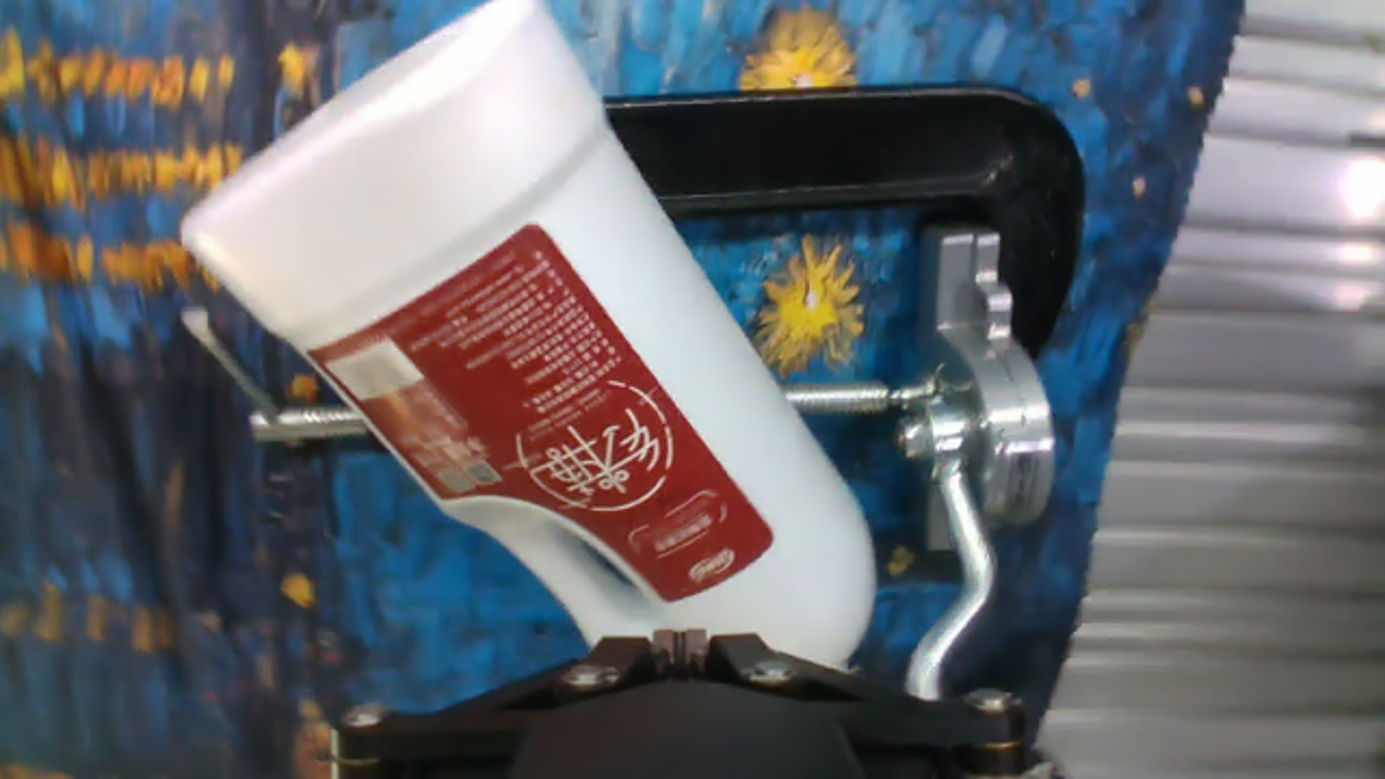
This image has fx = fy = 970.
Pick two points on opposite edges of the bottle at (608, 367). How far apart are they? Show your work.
True size ≈ 11.4 cm
Opposite edges: (423, 484), (718, 299)
Size in pixels = √((718 - 423)² + (484 - 299)²) = 348 px
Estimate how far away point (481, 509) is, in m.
0.326
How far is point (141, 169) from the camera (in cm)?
35.5
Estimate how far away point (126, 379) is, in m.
0.383
